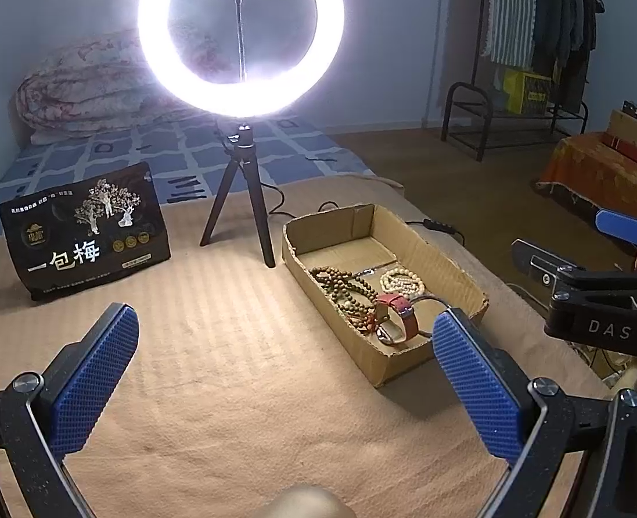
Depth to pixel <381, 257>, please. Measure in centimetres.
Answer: 54.6 centimetres
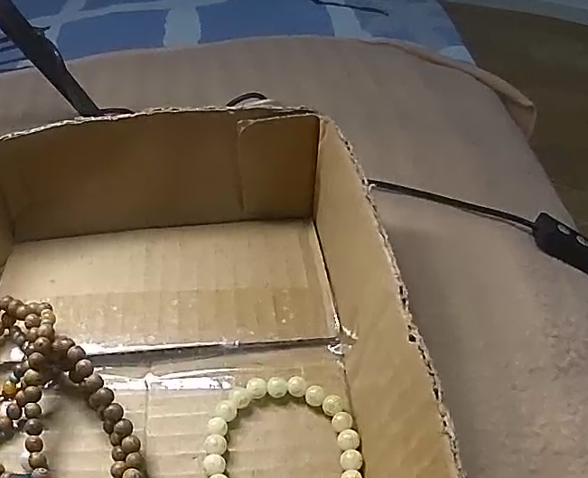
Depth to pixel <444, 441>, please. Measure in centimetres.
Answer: 13.0 centimetres
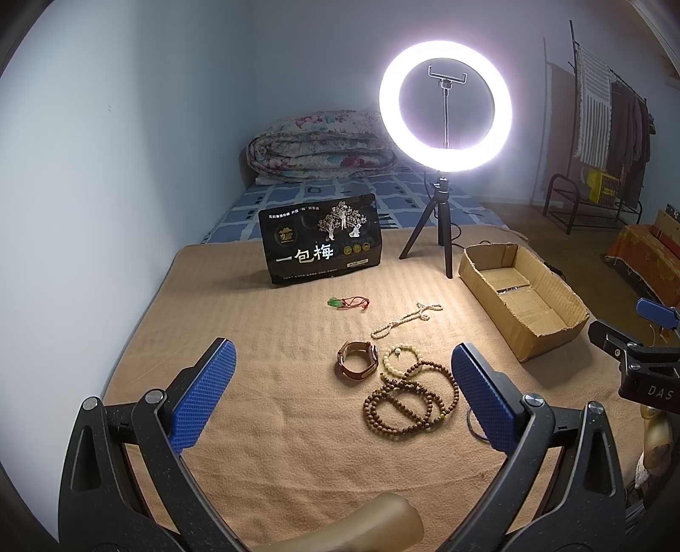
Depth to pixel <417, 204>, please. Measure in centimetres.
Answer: 90.8 centimetres
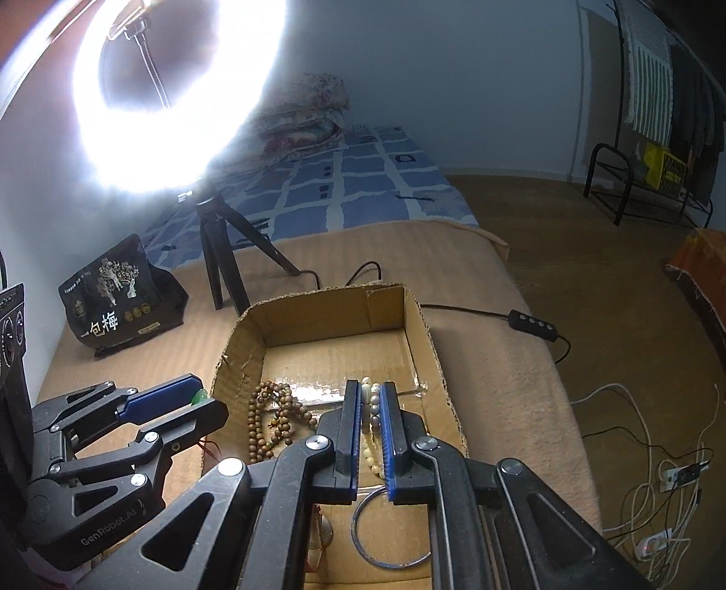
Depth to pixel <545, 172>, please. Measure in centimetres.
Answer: 132.4 centimetres
